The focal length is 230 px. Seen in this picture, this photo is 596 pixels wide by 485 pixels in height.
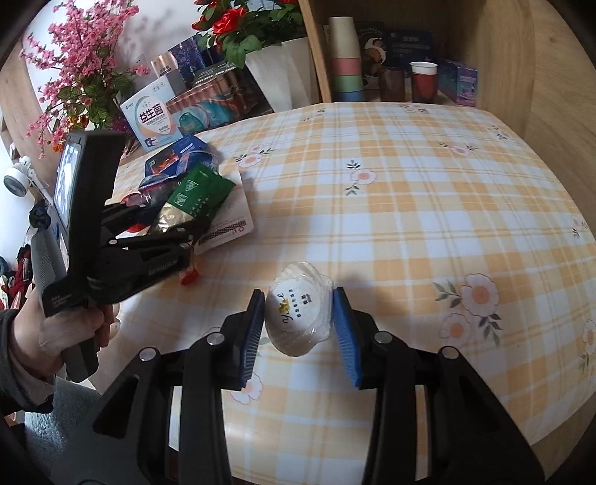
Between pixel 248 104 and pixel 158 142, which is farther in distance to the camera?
pixel 158 142

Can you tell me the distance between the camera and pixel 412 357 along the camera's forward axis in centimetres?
6.4

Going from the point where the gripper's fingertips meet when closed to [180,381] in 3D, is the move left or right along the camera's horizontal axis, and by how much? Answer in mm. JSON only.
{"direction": "left", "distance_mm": 45}

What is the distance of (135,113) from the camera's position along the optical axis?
57.3 cm

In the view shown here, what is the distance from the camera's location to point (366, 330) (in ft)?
0.28

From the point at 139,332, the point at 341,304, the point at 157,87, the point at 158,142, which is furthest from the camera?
the point at 158,142

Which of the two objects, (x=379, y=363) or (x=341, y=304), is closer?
(x=379, y=363)

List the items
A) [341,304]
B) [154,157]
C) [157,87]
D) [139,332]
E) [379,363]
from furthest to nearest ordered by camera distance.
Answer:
[157,87]
[154,157]
[139,332]
[341,304]
[379,363]

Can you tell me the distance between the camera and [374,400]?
0.11m

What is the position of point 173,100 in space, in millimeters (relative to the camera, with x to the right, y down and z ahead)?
(-345, -379, 478)

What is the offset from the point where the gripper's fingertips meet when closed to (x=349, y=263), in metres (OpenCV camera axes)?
(0.041, -0.016, 0.056)

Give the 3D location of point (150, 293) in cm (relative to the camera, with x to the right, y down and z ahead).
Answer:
(-16.4, 6.0, 21.1)

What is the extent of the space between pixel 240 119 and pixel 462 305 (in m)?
0.62

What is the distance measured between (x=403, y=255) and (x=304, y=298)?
0.11m

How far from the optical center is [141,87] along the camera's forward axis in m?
0.74

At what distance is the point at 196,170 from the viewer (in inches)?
8.79

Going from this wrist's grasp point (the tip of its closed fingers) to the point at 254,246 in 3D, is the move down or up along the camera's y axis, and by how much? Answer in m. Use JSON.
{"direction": "up", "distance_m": 0.029}

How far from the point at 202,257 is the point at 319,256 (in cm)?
12.3

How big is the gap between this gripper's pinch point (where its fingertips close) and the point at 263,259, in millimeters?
86

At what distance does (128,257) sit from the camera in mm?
121

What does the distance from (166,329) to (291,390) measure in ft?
0.43

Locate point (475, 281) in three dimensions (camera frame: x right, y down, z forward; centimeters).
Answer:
(14.4, 3.5, 14.4)

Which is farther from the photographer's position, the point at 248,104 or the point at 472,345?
the point at 248,104

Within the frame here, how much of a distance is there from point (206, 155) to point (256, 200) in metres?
0.09

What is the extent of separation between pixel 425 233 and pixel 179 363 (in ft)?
0.67

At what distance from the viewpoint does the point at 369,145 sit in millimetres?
297

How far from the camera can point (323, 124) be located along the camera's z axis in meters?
0.37
